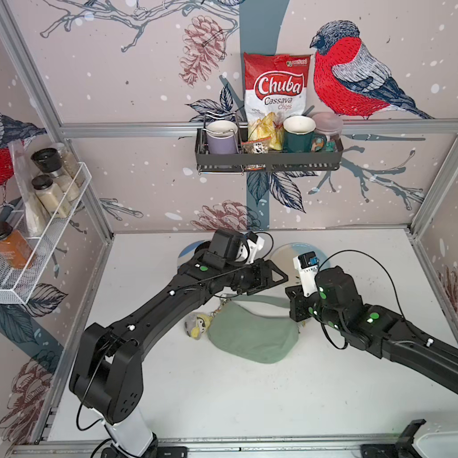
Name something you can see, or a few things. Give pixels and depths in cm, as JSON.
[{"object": "pink lidded jar", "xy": [329, 125], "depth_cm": 86.0}, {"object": "green mug", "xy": [300, 133], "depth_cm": 81.2}]
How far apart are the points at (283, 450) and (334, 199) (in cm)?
84.8
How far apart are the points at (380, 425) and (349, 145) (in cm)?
81.2
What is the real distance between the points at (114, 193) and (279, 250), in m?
0.62
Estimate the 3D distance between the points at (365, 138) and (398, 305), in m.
0.64
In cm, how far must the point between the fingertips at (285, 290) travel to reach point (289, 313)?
9.0
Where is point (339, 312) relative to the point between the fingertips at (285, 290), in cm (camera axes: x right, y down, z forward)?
7.3, 1.8, -20.9
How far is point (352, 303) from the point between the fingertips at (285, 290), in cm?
22.5
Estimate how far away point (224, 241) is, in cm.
65.9
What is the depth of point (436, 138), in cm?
100.8
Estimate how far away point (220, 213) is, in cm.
123.2
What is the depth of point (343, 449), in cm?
77.8
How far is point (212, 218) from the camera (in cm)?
124.7
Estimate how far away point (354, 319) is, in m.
0.61
